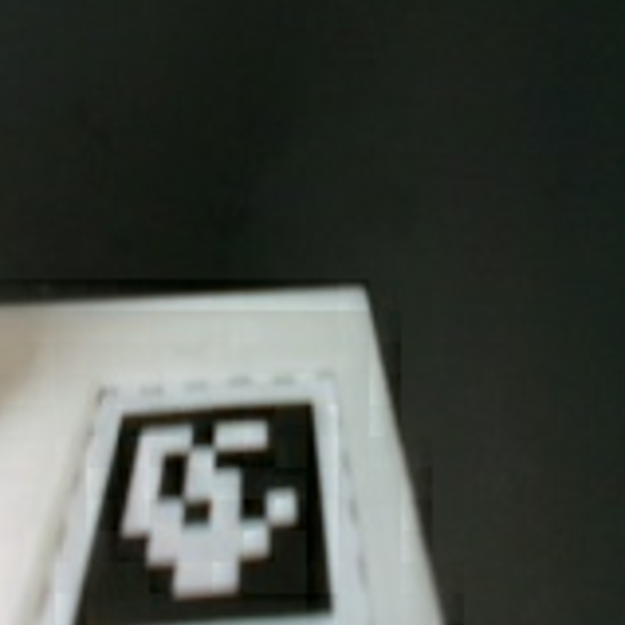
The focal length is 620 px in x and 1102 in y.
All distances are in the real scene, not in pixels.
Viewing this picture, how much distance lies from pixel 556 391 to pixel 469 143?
39 millimetres

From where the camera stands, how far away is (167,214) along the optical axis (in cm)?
12.6

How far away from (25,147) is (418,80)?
3.08 inches

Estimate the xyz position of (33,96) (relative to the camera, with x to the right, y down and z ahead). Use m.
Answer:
(-0.055, -0.024, 0.120)

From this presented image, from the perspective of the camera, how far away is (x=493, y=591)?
0.150m

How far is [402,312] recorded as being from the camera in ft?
0.440

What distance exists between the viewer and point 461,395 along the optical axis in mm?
139

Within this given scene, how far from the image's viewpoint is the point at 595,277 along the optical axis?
0.136 metres

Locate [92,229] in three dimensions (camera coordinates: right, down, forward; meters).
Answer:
(-0.045, -0.010, 0.126)

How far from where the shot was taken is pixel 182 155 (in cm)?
12.4

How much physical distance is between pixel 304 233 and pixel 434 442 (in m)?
0.041

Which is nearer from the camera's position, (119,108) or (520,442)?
(119,108)

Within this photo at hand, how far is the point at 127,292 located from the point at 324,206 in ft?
0.140

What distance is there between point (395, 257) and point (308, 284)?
0.061 feet

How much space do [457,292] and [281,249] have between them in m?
0.038

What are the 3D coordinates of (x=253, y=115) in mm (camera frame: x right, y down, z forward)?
(-12, -22, 124)

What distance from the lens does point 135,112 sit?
12.2 cm

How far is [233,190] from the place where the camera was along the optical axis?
0.126m

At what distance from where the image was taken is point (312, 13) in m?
0.120

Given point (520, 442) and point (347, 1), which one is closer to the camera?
point (347, 1)
